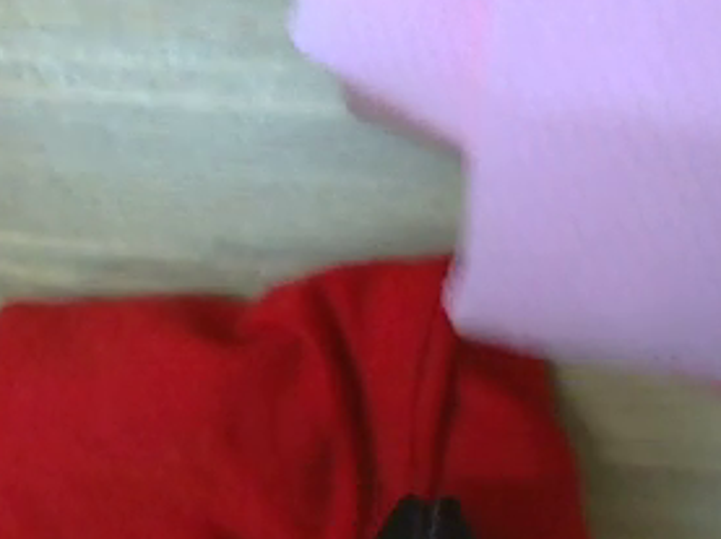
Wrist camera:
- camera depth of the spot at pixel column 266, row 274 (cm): 17
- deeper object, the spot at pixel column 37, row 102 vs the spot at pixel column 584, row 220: spot at pixel column 37, row 102
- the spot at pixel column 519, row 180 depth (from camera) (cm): 8
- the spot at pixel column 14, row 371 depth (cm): 17
